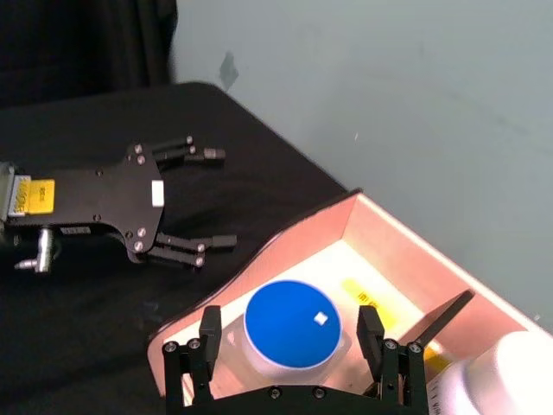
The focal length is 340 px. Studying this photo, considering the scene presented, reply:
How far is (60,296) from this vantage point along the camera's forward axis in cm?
32.7

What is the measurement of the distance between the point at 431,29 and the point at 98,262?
16.67 inches

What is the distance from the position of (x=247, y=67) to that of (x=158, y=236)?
1.565 ft

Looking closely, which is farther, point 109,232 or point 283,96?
point 283,96

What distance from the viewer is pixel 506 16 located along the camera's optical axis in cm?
29.2

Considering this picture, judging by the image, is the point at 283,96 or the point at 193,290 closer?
the point at 193,290

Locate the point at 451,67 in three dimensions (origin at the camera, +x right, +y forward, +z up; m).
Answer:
(0.179, 0.341, 0.143)

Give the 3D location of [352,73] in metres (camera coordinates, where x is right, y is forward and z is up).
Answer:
(0.102, 0.442, 0.175)

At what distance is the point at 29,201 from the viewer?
223 millimetres

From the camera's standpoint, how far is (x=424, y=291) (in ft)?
0.832

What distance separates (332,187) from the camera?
20.35 inches

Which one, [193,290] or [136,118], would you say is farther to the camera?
[136,118]

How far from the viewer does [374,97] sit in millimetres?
428

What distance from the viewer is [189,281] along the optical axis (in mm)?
359

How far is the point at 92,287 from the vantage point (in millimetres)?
338

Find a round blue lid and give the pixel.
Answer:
[289, 321]

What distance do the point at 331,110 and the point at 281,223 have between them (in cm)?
18.6

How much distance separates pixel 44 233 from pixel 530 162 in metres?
0.406
